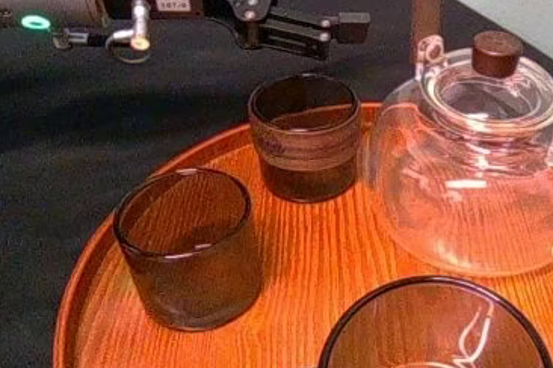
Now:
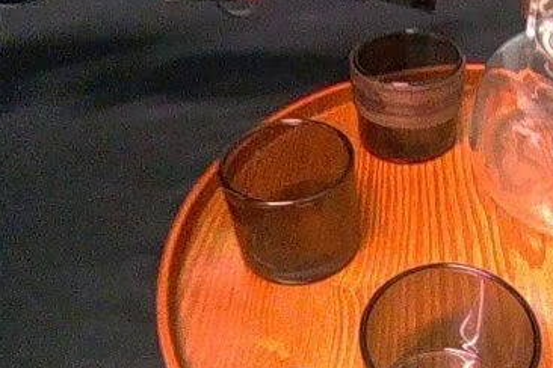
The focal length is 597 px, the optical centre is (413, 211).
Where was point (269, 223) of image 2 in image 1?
[168, 274]
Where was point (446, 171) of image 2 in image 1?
[347, 209]
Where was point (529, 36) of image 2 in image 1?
[418, 82]
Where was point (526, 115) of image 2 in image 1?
[416, 160]
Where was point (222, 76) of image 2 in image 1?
[122, 117]
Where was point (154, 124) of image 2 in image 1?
[50, 169]
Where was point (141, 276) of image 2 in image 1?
[37, 331]
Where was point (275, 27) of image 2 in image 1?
[177, 65]
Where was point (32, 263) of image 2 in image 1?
out of view
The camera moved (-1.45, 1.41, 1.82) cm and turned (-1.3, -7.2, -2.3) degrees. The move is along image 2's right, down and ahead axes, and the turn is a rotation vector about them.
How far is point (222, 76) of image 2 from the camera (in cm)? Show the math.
In image 1: (122, 117)
Lens distortion: small
With the camera's turn undone = (122, 117) rotated by (1.3, 7.2, 2.3) degrees = (213, 99)
Shift in y = 99 - 76 = 23 px
Pixels from centre = 99 - 211 = -112 px
Depth = (focal length * move down - pixels from centre * move ahead) / shift = (597 * 1.41 - (-112) * 1.82) / 23 = (841.77 - (-203.84)) / 23 = 1045.61 / 23 = 45.5 cm
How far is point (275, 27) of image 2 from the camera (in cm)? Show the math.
In image 1: (177, 65)
Lens distortion: small
With the camera's turn undone = (177, 65) rotated by (1.3, 7.2, 2.3) degrees = (265, 49)
Shift in y = 49 - 27 = 22 px
Pixels from centre = 49 - 211 = -162 px
Depth = (focal length * move down - pixels from centre * move ahead) / shift = (597 * 1.41 - (-162) * 1.82) / 22 = (841.77 - (-294.84)) / 22 = 1136.61 / 22 = 51.7 cm
